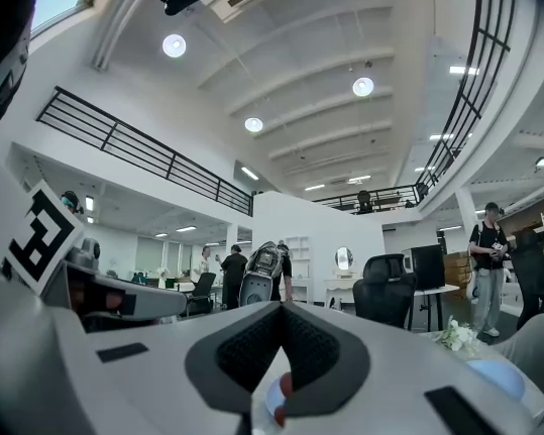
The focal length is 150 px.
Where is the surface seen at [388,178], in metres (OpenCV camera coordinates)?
(5.555, -1.989, 6.051)

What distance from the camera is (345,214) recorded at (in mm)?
3740

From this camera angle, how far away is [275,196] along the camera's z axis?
4903mm

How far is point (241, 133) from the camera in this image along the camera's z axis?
520.6 cm

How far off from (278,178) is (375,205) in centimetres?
436.4

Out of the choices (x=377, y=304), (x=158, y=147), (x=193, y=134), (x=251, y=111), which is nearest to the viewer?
(x=377, y=304)

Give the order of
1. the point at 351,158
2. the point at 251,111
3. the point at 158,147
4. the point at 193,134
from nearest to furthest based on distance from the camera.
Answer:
the point at 158,147
the point at 193,134
the point at 251,111
the point at 351,158

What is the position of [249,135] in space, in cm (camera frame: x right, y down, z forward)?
(-89.2, -320.3, 556.6)

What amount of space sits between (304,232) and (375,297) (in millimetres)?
3364

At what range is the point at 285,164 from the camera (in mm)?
6727

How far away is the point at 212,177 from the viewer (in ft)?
13.492

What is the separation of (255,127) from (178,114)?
214.3cm

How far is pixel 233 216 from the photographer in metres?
4.460

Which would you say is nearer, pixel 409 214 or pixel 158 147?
pixel 158 147

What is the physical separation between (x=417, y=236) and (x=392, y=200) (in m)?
1.553

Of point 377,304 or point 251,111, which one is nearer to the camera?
point 377,304

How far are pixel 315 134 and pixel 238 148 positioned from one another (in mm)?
2943

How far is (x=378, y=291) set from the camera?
74.8cm

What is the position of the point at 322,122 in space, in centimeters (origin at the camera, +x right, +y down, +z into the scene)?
(177.2, -346.7, 484.1)

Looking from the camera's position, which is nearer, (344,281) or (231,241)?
(344,281)

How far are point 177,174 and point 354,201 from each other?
570.4 centimetres

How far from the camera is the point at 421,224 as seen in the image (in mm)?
3802

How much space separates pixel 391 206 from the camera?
4.491m
